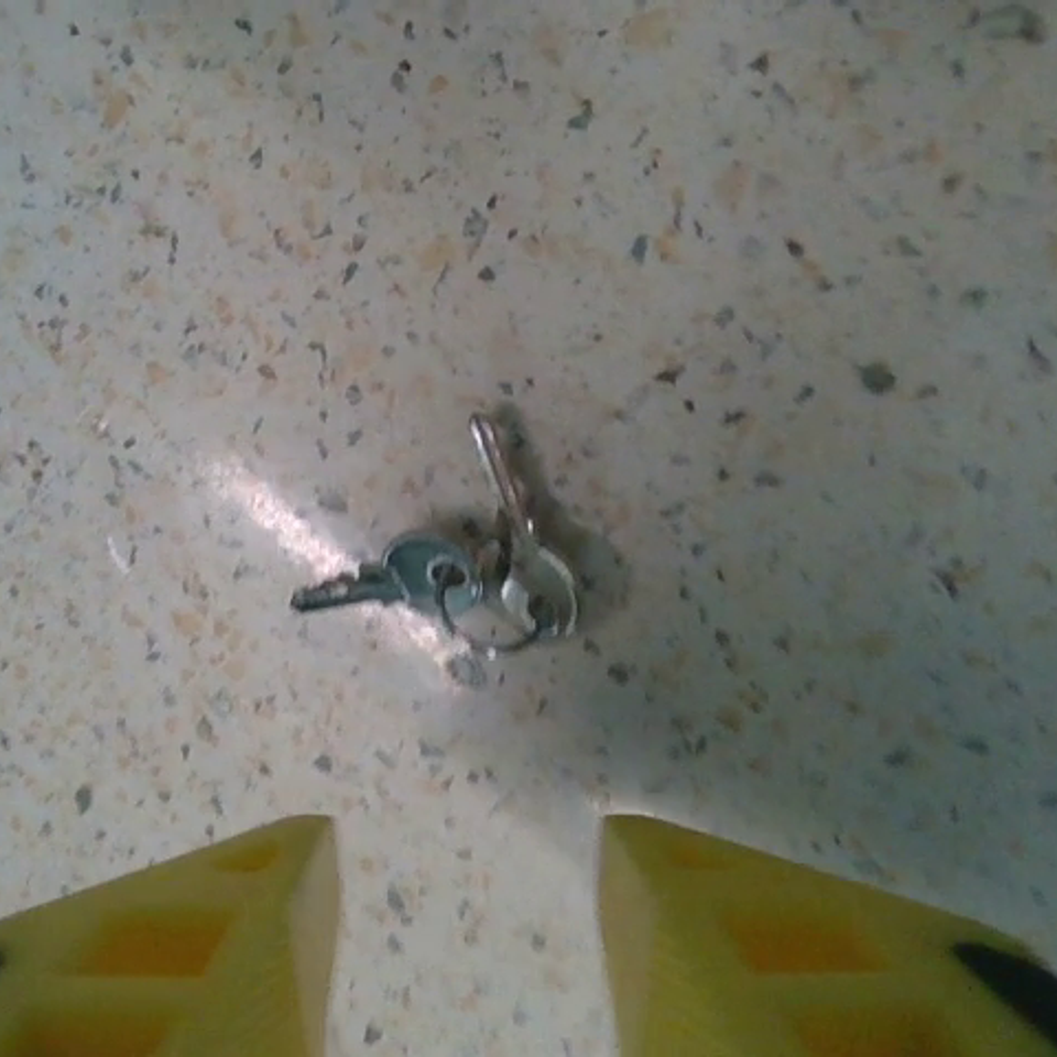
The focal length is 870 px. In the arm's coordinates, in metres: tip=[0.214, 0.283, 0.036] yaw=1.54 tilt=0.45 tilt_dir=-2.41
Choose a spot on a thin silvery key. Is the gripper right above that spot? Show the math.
Thin silvery key: at (536, 589)
Going straight down, the gripper lands at: (530, 762)
Gap right in the picture ~ 0.001 m
Gap up in the picture ~ 0.024 m
Picture right, in the arm's axes = (cos(yaw), sin(yaw)) = (cos(1.54), sin(1.54)) = (0.031, 1.000)
Picture up, in the arm's axes = (-sin(yaw), cos(yaw)) = (-1.000, 0.031)
Move = gap right * picture right + gap up * picture up = 0.001 * (0.031, 1.000) + 0.024 * (-1.000, 0.031) = (-0.024, 0.002) m
New position = tip + move = (0.214, 0.283) + (-0.024, 0.002) = (0.190, 0.285) m
Distance to move = sqrt((-0.024)**2 + 0.002**2) = 0.024 m
Lined up (within 0.02 m)? 0.024 >= 0.02, so no
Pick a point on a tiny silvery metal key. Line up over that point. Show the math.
Tiny silvery metal key: at (430, 573)
Going straight down, the gripper lands at: (530, 762)
Gap right in the picture ~ -0.013 m
Gap up in the picture ~ 0.027 m
Picture right, in the arm's axes = (cos(yaw), sin(yaw)) = (cos(1.54), sin(1.54)) = (0.031, 1.000)
Picture up, in the arm's axes = (-sin(yaw), cos(yaw)) = (-1.000, 0.031)
Move = gap right * picture right + gap up * picture up = -0.013 * (0.031, 1.000) + 0.027 * (-1.000, 0.031) = (-0.027, -0.012) m
New position = tip + move = (0.214, 0.283) + (-0.027, -0.012) = (0.187, 0.271) m
Distance to move = sqrt((-0.027)**2 + (-0.012)**2) = 0.030 m
Already lined up (within 0.02 m)? 0.030 >= 0.02, so no
